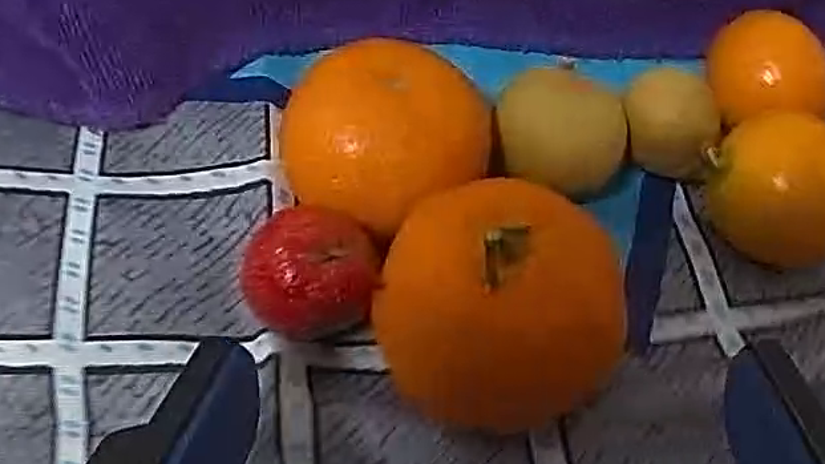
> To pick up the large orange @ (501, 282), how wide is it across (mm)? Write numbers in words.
thirty-nine millimetres
